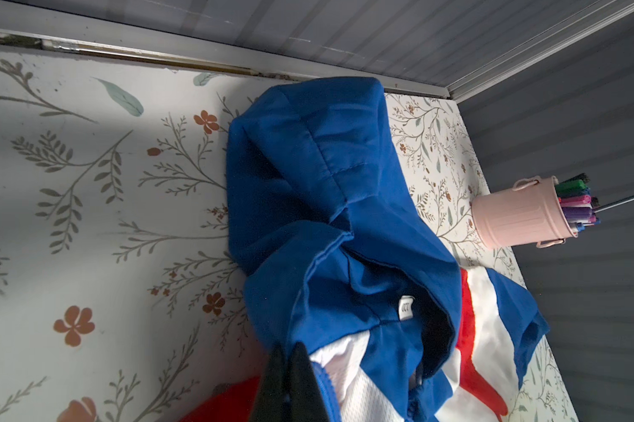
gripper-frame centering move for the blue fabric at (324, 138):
Right: 2.5 centimetres / up: 3.4 centimetres
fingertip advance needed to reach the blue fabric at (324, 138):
12.1 centimetres
